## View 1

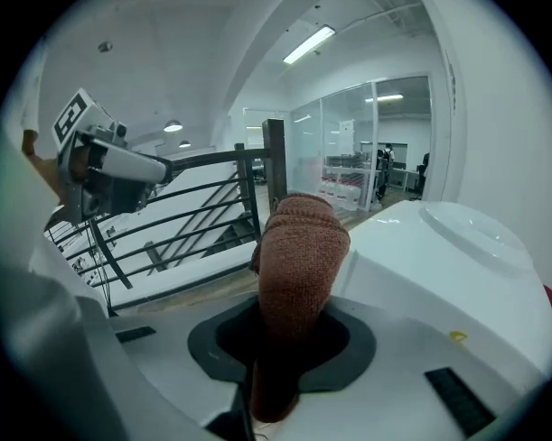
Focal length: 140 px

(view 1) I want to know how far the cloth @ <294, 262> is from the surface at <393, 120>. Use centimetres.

~566 centimeters

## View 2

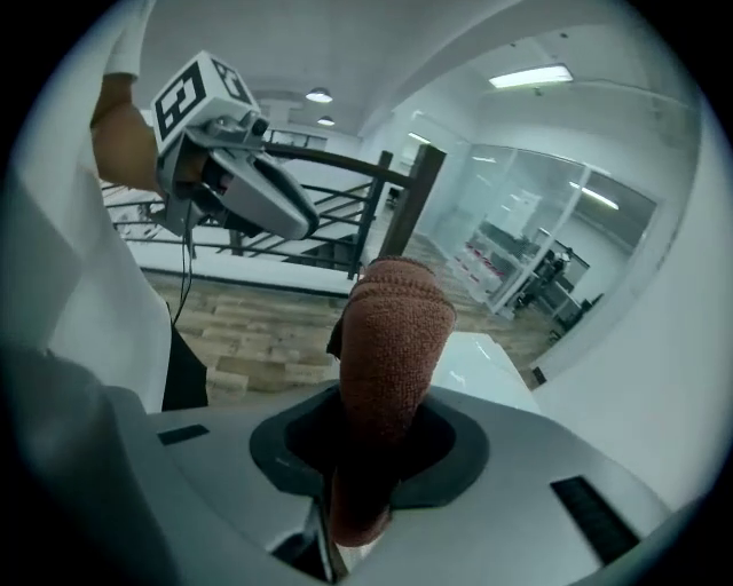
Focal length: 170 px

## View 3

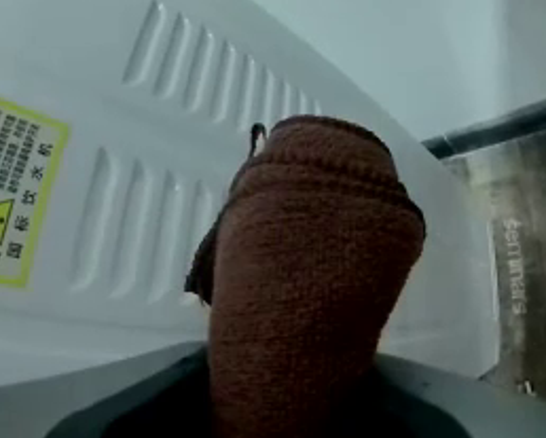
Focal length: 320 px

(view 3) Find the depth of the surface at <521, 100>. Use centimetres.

~45 centimeters

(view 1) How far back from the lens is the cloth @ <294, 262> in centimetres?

~7 centimeters

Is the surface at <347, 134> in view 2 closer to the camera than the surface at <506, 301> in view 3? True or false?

False

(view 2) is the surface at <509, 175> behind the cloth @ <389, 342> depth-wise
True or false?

True

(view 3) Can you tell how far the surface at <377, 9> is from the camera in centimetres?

~33 centimeters

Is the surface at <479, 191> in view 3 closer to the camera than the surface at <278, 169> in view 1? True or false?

True

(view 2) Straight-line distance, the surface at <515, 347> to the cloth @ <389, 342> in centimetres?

~259 centimeters

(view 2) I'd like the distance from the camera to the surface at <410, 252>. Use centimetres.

~280 centimeters

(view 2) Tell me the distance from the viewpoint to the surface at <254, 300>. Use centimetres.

~118 centimeters

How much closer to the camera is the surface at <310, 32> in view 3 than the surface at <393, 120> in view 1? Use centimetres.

252 centimeters

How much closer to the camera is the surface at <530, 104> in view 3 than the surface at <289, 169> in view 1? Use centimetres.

354 centimeters

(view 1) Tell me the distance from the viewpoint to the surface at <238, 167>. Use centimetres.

~226 centimeters

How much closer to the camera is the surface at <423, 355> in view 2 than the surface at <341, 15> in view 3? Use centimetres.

27 centimeters

